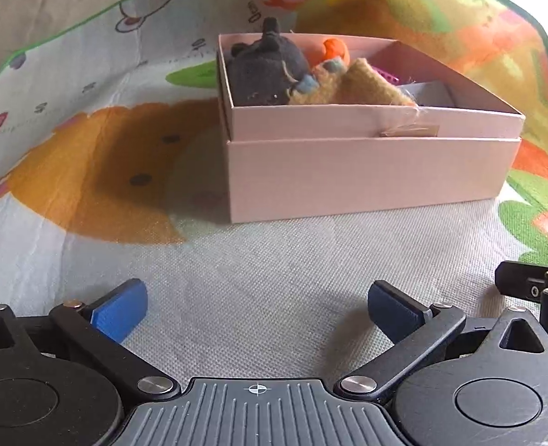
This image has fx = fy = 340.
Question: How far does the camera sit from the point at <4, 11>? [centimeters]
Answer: 63.7 cm

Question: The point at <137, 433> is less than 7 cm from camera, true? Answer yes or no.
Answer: yes

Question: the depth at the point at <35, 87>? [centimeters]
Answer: 49.4 cm

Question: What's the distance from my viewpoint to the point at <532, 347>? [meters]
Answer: 0.069 m

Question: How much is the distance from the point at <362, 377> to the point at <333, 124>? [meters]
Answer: 0.119 m

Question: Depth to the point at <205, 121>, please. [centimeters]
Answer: 28.0 cm

